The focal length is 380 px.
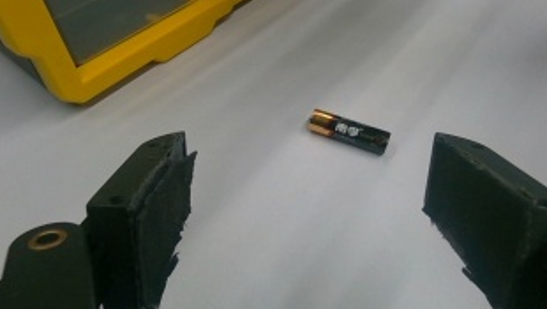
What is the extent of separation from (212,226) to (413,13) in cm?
25.8

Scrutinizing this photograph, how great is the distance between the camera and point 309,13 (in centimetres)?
33.3

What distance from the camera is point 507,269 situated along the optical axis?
0.075 metres

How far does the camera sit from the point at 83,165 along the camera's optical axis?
0.235 meters

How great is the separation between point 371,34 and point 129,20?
0.619ft

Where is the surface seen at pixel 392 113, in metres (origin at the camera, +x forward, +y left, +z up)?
(0.259, -0.081, 0.028)

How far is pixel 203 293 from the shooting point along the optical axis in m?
0.188

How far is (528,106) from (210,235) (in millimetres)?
230

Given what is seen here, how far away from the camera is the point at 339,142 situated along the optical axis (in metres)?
0.244

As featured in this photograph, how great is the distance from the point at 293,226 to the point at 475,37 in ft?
0.754

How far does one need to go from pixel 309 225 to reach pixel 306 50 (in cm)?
15.1

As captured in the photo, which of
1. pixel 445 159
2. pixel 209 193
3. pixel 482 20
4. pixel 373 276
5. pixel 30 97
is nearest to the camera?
pixel 445 159

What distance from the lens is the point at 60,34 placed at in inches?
8.76

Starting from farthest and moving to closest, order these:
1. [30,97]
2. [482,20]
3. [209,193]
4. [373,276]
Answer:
1. [482,20]
2. [30,97]
3. [209,193]
4. [373,276]

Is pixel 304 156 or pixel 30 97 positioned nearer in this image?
pixel 304 156

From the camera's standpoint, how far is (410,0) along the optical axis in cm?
34.3

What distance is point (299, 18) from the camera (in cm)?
32.8

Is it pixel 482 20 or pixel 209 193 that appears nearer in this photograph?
pixel 209 193

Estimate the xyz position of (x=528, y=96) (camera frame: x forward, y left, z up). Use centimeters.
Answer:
(26.8, -18.2, 4.2)

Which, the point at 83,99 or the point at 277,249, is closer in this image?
the point at 277,249

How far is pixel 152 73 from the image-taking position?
0.285 metres

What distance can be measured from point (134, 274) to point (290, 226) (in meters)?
0.144

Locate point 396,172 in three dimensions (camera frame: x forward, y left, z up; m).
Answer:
(0.230, -0.073, -0.010)
